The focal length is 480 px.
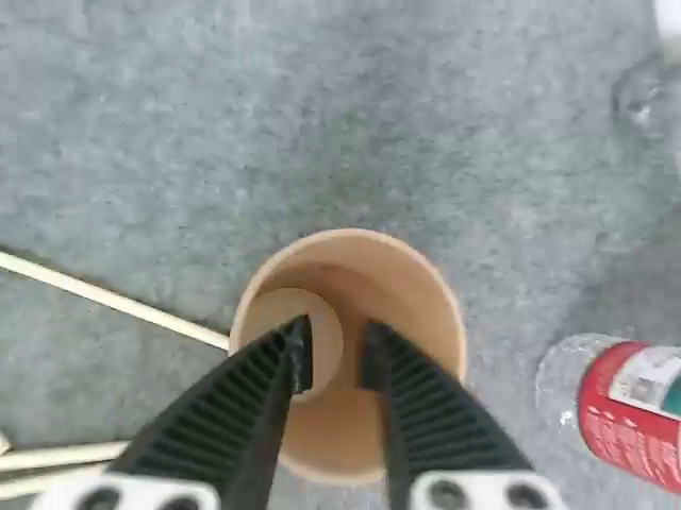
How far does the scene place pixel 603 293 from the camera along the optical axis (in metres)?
0.28

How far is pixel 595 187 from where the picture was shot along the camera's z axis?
278 millimetres

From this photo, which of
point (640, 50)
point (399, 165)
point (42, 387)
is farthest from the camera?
point (640, 50)

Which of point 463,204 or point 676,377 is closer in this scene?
point 676,377

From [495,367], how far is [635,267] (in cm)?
10.9

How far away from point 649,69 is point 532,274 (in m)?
0.14

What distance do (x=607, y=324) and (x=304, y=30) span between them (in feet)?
0.76

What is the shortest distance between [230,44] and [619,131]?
0.22 m

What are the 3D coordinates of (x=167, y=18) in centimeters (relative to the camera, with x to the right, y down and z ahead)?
(-7.3, -10.0, 21.1)

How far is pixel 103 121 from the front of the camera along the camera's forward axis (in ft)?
0.67

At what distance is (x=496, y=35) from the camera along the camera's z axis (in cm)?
25.8

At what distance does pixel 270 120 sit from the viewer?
224 mm

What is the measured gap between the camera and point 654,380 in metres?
0.21

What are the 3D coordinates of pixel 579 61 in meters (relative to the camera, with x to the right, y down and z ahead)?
(0.138, -0.106, 0.274)

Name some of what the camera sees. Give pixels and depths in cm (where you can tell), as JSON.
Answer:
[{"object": "upright cup", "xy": [415, 298]}, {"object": "thin stick", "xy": [105, 298], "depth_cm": 20.1}, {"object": "bottle", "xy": [628, 413], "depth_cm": 20.8}]

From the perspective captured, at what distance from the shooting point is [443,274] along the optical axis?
0.25m

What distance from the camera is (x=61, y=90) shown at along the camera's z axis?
199 mm

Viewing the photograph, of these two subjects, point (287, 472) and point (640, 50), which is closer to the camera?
point (287, 472)
